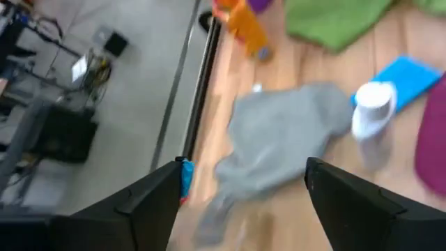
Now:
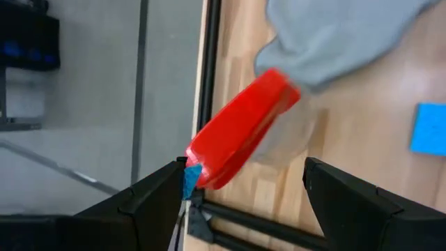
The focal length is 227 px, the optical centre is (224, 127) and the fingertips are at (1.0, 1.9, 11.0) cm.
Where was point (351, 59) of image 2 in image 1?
[285, 171]
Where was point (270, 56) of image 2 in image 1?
[225, 166]
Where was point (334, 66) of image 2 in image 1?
[273, 176]
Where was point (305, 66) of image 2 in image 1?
[250, 176]
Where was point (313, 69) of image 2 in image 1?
[256, 178]
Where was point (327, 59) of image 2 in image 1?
[267, 171]
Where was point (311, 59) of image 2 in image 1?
[256, 170]
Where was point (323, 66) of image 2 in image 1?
[263, 176]
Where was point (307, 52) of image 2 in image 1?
[252, 165]
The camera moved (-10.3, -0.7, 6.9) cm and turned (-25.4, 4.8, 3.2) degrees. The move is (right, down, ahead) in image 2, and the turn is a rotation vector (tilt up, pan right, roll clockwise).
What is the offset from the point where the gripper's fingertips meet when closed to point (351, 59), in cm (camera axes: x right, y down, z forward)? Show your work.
Same point in image 1: (285, 171)
Lens distortion: small
Corrected for the turn = (285, 171) rotated by (25.4, -4.8, -3.2) degrees = (265, 66)
Parallax in x = 265 - 351 = -86 px
Pixels from centre = 265 - 224 = 41 px
Depth = (focal length · move right - pixels from centre · move ahead) / parallax = (227 · (-10.3) - 41 · 6.9) / (-86) = (-2338.1 - 282.9) / (-86) = -2621 / (-86) = 30.5 cm
Right of the camera ≈ 17.2 cm
Down from the camera ≈ -9.3 cm
Offset = (right, down, depth) - fingertips = (17.2, -9.3, 30.5) - (1.0, 1.9, 11.0) = (16.2, -11.2, 19.5) cm
Would closing now pinch that exact spot? no
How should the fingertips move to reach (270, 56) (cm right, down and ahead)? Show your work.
Same point in image 1: (225, 166)
Lens distortion: small
Corrected for the turn = (225, 166) rotated by (25.4, -4.8, -3.2) degrees = (205, 64)
Parallax in x = 205 - 270 = -65 px
Pixels from centre = 205 - 224 = -19 px
Depth = (focal length · move right - pixels from centre · move ahead) / parallax = (227 · (-10.3) - (-19) · 6.9) / (-65) = (-2338.1 - (-131.1)) / (-65) = -2207 / (-65) = 34.0 cm
Right of the camera ≈ 6.9 cm
Down from the camera ≈ -10.8 cm
Offset = (right, down, depth) - fingertips = (6.9, -10.8, 34.0) - (1.0, 1.9, 11.0) = (5.9, -12.7, 23.0) cm
Would closing now pinch that exact spot? no
